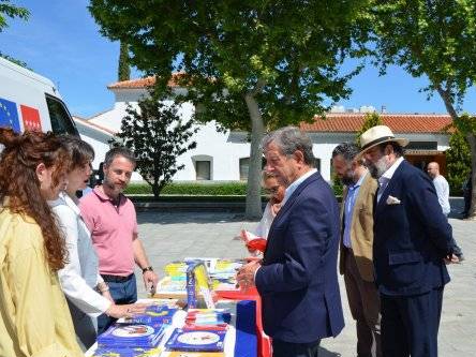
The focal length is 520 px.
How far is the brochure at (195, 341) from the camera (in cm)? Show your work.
Opposite edges: (168, 339), (224, 341)
Physical size: about 28.2 cm
Size in the image = sqrt((224 - 168)^2 + (341 - 339)^2) = 56 px
Depth = focal length * physical size / size in the image = 520 * 28.2 / 56 = 261.9 cm
